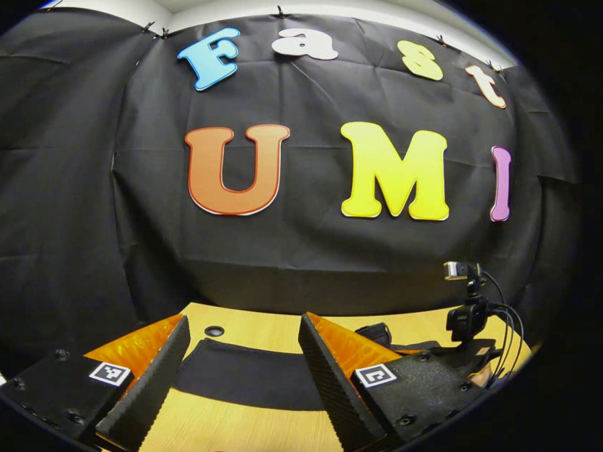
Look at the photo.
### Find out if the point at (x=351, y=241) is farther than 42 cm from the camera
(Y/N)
Y.

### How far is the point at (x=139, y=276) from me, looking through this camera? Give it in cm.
Approximately 60.7 cm.

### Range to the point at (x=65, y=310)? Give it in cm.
Approximately 33.1 cm.

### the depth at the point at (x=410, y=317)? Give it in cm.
Approximately 62.1 cm.

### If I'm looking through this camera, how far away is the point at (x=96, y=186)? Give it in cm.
Approximately 48.6 cm.

